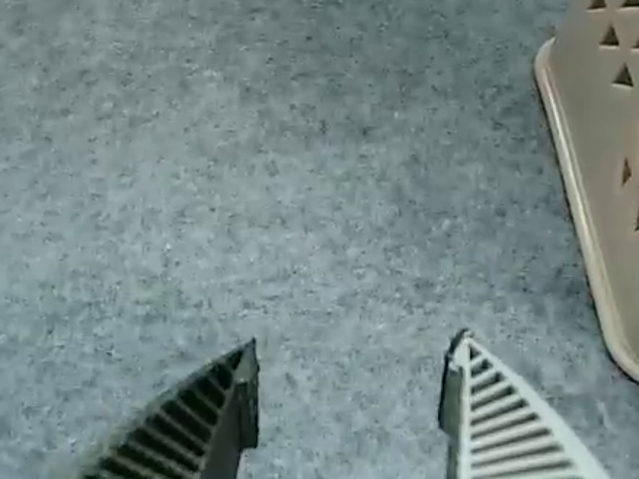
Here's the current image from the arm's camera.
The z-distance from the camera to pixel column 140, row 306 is 22 cm.
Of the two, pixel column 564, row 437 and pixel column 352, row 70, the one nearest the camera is pixel column 564, row 437.
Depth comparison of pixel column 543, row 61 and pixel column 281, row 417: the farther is pixel column 543, row 61.
